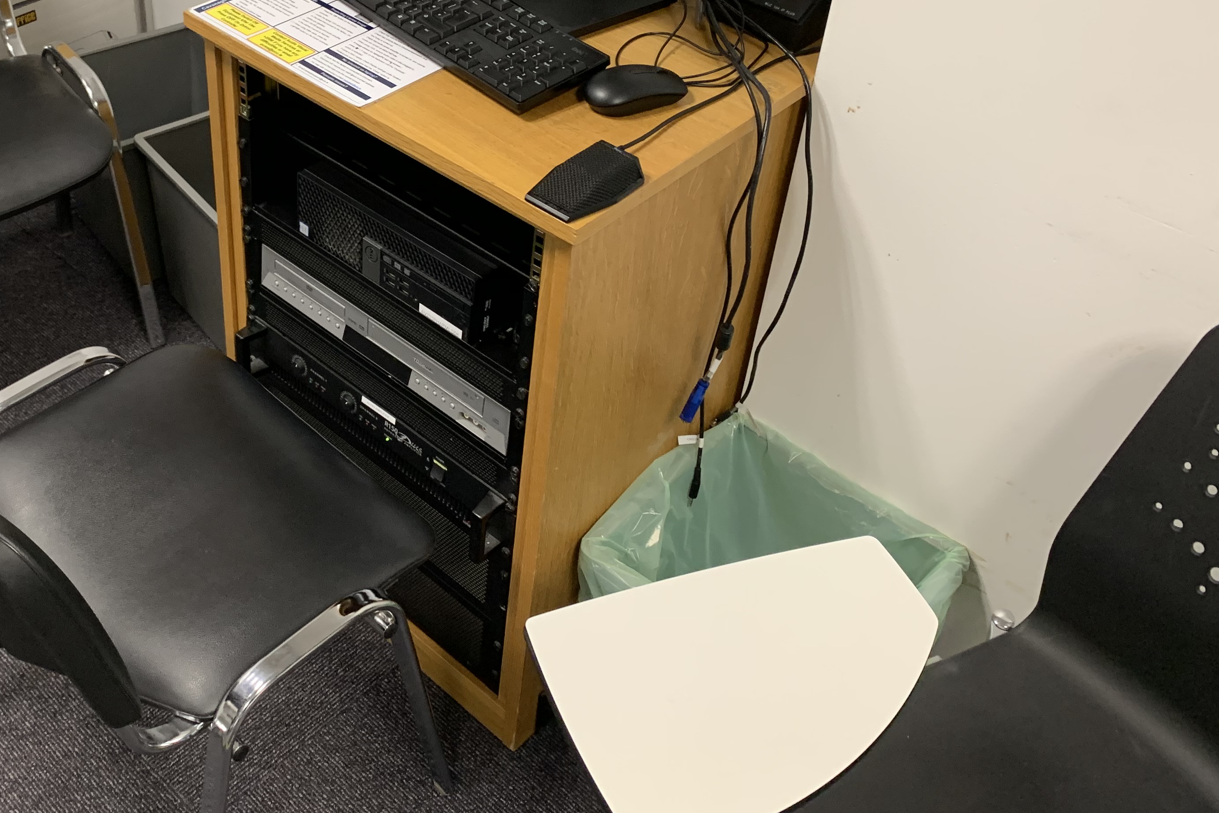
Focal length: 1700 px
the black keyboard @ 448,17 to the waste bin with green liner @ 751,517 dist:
0.7 m
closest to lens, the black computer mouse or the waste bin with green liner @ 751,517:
the black computer mouse
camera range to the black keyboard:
1.7 m
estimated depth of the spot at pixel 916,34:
1.6 m
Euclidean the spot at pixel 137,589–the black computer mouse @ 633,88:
0.7 m
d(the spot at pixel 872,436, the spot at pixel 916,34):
0.5 m
